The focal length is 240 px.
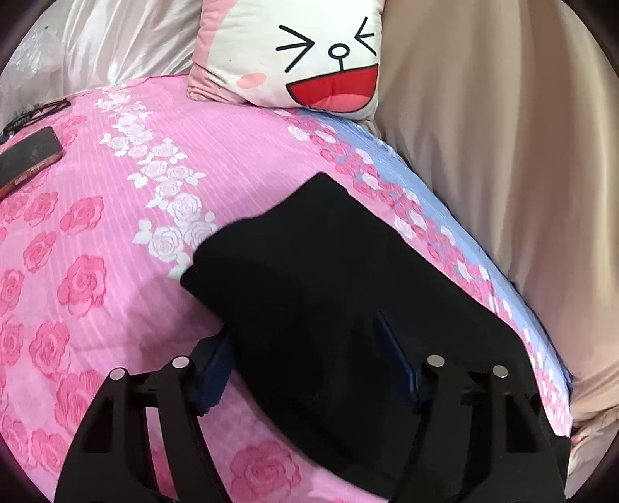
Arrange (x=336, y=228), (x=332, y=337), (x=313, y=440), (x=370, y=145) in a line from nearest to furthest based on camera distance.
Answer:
(x=313, y=440)
(x=332, y=337)
(x=336, y=228)
(x=370, y=145)

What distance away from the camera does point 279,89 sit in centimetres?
30.4

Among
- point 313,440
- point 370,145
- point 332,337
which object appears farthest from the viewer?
point 370,145

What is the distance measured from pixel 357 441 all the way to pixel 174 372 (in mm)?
99

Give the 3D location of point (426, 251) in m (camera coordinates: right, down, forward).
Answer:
(0.148, 0.000, 0.273)

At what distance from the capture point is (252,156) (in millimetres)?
225

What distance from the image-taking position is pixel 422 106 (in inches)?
13.26

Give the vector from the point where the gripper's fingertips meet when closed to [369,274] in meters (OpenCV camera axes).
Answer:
(0.043, -0.019, 0.032)

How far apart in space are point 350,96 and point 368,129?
115mm

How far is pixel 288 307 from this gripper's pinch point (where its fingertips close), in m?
0.012

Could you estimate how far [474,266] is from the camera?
32.6 centimetres

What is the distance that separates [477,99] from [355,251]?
355mm

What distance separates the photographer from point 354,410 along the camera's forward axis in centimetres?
10.6

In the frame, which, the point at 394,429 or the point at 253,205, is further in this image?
the point at 253,205

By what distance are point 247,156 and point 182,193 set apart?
9.0 cm

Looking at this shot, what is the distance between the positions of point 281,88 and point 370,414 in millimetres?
400

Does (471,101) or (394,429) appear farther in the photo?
(471,101)

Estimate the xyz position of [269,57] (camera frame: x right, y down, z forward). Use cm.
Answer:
(-5.5, -27.6, 25.2)

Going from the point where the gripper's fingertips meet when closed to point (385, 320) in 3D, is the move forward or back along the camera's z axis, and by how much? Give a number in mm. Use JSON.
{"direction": "back", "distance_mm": 24}

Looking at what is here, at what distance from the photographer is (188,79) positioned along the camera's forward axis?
272 mm

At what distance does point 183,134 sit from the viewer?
7.90 inches

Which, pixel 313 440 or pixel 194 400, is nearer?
pixel 194 400

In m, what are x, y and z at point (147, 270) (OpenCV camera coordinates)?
(-0.091, 0.011, 0.112)

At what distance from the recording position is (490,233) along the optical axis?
36.1cm

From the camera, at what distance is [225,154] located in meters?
0.208

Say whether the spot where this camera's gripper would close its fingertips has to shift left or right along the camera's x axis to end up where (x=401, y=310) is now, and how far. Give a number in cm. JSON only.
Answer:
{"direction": "right", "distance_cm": 6.8}

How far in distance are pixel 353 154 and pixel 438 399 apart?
14.11 inches
